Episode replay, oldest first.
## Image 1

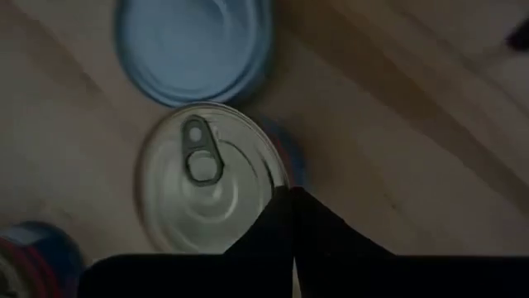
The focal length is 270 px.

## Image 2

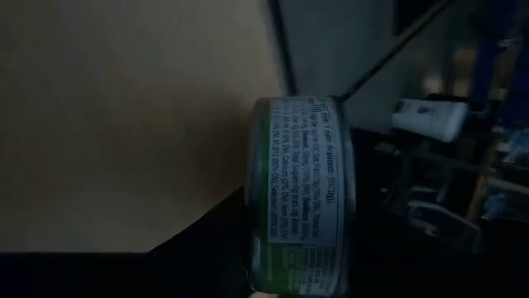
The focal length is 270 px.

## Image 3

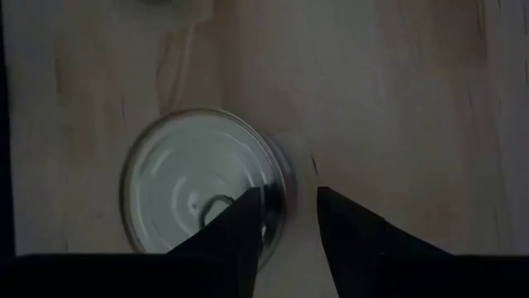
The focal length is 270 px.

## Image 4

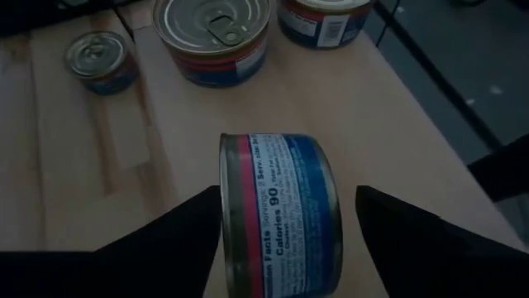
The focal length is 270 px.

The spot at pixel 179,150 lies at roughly 7.7 in from the camera.
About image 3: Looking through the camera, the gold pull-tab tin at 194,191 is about 4.8 in away.
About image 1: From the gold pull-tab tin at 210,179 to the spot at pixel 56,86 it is 5.7 in.
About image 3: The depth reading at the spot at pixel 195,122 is 4.7 in.
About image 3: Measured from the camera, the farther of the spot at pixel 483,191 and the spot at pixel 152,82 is the spot at pixel 152,82.
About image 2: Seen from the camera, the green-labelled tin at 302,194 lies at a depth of 3.2 in.
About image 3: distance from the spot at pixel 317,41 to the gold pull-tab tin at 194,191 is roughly 4.1 in
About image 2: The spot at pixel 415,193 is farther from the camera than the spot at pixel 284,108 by 99.9 in.
